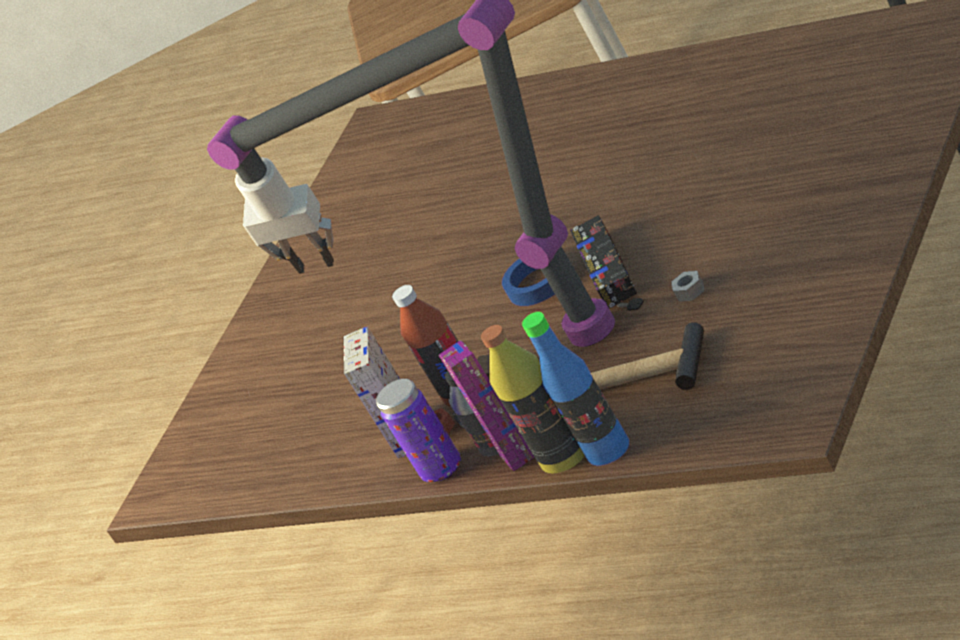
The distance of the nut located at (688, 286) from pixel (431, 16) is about 1.52 m.
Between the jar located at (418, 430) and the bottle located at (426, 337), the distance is 0.16 m.
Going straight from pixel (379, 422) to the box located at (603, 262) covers 0.40 m.
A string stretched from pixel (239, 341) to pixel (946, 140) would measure 1.15 m.
